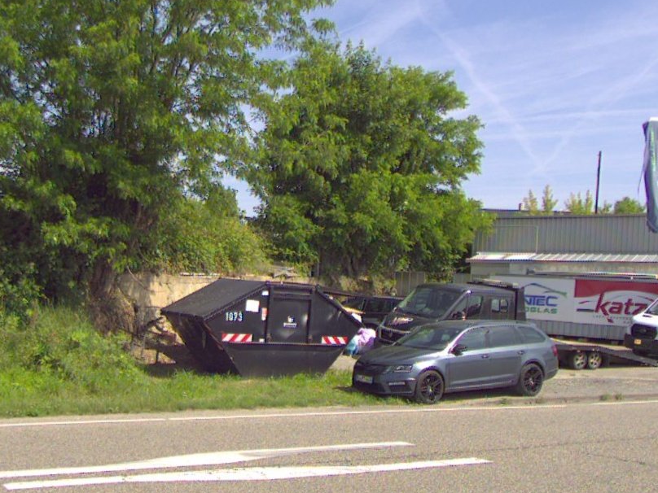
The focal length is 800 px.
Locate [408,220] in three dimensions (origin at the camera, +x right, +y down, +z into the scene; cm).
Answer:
(293, -91, 3255)

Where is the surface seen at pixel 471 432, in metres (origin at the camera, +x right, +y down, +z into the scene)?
(1.86, 2.38, 11.04)

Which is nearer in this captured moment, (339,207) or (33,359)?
(33,359)

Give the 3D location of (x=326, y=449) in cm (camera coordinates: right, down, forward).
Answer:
(-4, 220, 902)

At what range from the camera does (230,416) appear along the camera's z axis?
1156 cm

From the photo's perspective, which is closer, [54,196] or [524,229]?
[54,196]

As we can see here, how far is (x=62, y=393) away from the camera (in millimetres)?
11885

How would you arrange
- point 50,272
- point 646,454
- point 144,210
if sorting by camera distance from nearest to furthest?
point 646,454
point 50,272
point 144,210

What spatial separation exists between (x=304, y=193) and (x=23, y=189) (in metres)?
15.4

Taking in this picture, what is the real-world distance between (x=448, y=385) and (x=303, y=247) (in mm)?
12665

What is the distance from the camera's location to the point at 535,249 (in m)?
37.6

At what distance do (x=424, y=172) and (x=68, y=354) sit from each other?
861 inches

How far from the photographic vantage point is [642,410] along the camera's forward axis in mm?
14557

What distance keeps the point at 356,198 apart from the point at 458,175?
833cm

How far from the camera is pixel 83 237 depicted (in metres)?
15.5

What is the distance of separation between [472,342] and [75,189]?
29.2 ft

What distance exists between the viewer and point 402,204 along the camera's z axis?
3213 centimetres

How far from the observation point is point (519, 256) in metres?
34.0

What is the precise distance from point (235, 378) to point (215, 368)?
626 millimetres

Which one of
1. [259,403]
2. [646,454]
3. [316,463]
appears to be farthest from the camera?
[259,403]

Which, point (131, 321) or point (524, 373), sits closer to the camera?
point (524, 373)

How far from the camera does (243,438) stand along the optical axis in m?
9.50

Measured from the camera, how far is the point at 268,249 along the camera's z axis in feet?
98.4
